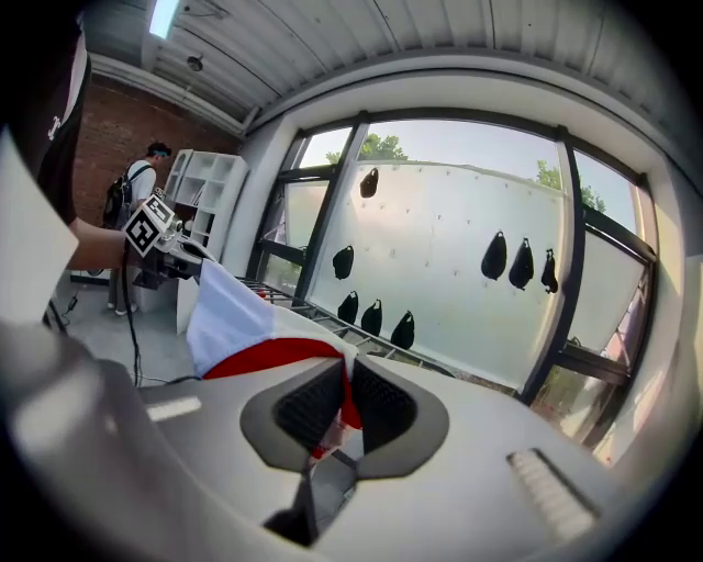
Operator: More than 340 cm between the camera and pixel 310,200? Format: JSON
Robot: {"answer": false}
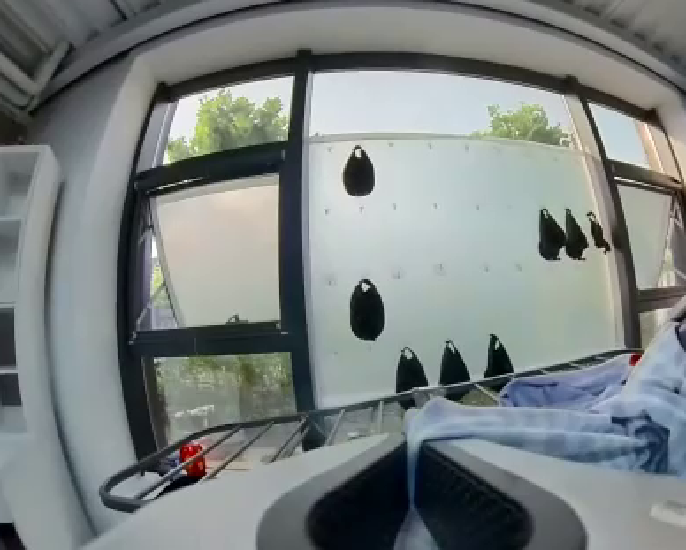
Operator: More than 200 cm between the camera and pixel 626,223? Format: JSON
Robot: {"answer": false}
